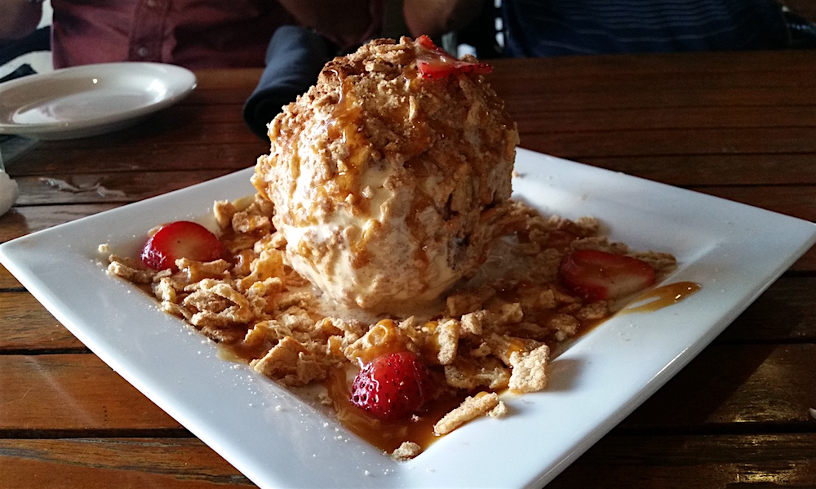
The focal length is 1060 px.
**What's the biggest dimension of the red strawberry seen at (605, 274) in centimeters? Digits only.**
3.9

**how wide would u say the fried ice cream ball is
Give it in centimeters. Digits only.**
10.4

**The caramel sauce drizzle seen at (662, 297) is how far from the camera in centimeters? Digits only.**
40.5

